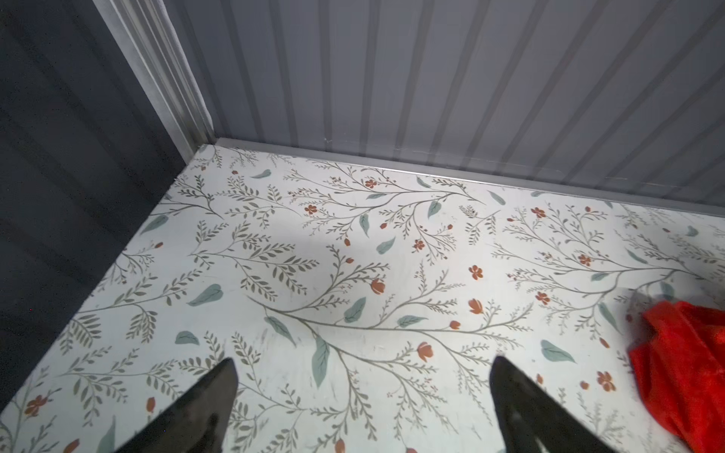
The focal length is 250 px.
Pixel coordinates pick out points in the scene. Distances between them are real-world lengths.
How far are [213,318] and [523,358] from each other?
0.301 meters

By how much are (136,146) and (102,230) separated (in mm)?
107

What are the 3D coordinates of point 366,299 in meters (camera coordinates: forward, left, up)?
(0.267, -0.005, -0.072)

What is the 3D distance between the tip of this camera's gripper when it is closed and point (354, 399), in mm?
150

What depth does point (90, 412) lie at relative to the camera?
0.650ft

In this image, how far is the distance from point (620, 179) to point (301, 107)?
0.512 meters

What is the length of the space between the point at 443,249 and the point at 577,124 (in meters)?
0.254

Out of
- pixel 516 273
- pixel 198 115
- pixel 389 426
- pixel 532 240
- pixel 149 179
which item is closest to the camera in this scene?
pixel 389 426

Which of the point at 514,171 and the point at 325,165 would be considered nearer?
the point at 325,165

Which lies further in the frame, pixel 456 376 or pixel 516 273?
pixel 516 273

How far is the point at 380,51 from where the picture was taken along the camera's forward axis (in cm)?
30.9

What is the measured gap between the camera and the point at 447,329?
255 mm

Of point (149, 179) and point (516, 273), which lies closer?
point (516, 273)

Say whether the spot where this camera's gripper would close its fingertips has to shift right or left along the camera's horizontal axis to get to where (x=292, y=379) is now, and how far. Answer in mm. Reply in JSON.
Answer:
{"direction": "left", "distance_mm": 60}

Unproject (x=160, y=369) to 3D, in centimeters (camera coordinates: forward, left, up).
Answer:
(21.8, 17.3, -11.5)

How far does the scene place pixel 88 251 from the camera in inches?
11.13

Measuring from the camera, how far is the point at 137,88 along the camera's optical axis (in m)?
0.320

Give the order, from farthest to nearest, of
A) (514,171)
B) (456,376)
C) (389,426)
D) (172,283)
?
(514,171) → (172,283) → (456,376) → (389,426)

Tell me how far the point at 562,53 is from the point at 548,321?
281mm

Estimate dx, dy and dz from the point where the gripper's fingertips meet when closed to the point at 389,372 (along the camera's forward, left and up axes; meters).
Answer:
(0.136, -0.025, -0.072)

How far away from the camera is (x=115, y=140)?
29.9 centimetres

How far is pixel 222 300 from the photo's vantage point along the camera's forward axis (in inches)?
10.02

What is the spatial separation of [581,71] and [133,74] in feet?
1.780

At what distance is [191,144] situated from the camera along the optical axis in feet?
1.324

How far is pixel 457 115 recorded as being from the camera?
359 millimetres

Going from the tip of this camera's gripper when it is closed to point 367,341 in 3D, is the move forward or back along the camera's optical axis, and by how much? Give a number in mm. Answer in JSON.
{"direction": "forward", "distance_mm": 149}

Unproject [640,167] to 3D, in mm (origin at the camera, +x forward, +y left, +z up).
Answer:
(387, -425, 84)
